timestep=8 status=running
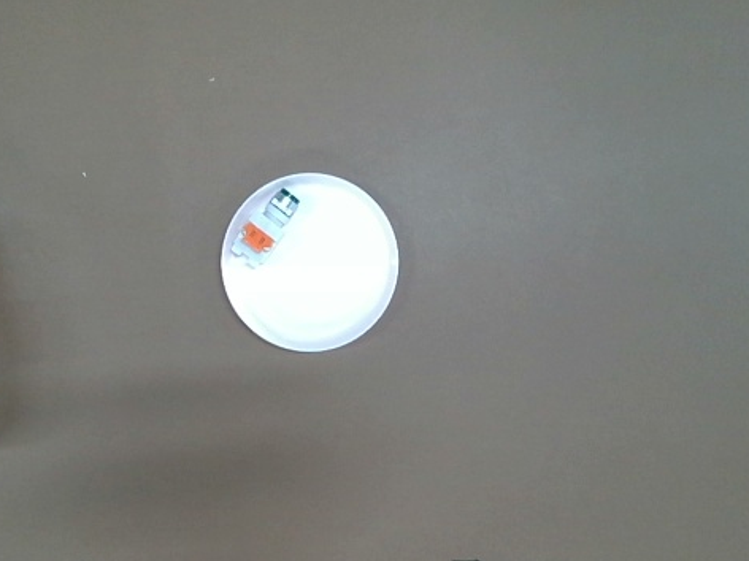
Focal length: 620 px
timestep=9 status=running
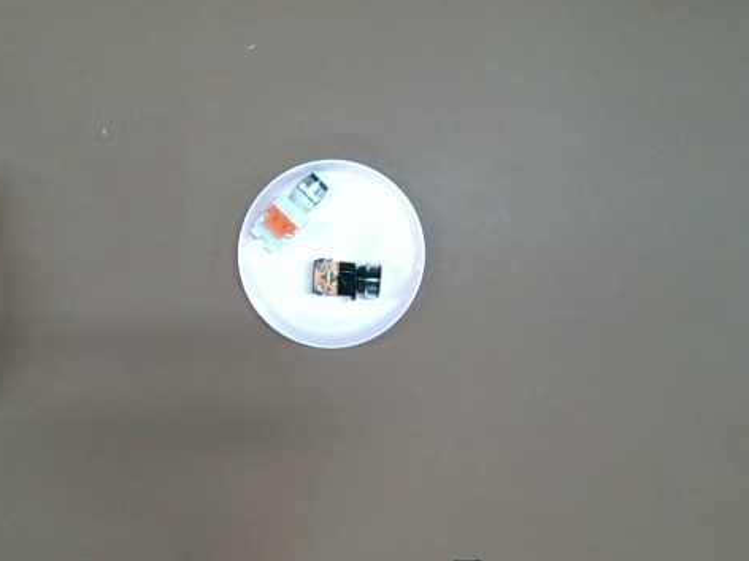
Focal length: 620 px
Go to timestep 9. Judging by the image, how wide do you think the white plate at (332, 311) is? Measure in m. 0.188 m
